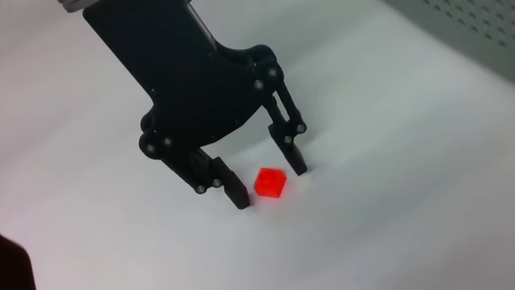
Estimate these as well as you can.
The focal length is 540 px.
Measure the width of the block from the image. (in cm)
Answer:
1.9 centimeters
